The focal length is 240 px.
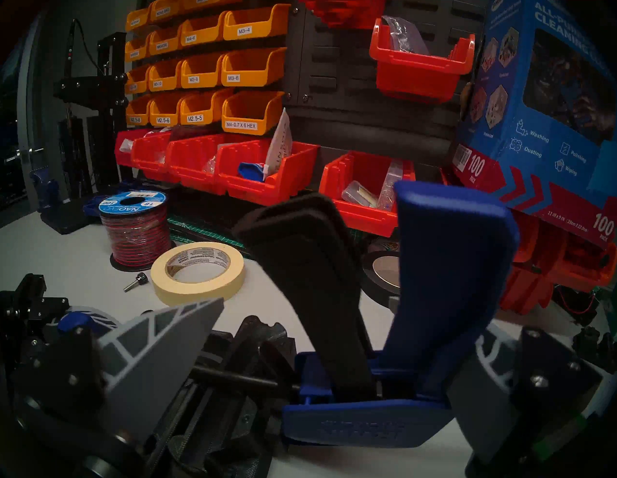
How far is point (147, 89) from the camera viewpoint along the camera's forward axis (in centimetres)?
43.1

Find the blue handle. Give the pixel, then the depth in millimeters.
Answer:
(444, 284), 52 millimeters

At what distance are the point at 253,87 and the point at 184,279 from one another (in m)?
0.365

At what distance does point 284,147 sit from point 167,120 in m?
0.288

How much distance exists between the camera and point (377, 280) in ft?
1.000

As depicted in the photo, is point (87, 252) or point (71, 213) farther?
point (71, 213)

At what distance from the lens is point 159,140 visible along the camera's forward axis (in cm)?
39.2

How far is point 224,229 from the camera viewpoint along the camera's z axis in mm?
410

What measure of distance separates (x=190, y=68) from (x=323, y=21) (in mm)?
266

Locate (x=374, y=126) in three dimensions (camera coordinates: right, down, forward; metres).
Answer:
(0.115, -0.196, 0.395)

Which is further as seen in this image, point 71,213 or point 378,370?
point 71,213

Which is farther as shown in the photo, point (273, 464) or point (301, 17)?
point (301, 17)

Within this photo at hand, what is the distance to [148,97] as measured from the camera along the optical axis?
468 millimetres

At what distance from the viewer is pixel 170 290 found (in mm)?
245

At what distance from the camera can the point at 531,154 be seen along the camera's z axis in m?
0.166

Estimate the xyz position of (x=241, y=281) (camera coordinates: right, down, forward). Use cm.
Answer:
(-8.5, 5.4, 29.6)

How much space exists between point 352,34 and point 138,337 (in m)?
0.469

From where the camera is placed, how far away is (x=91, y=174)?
19.71 inches
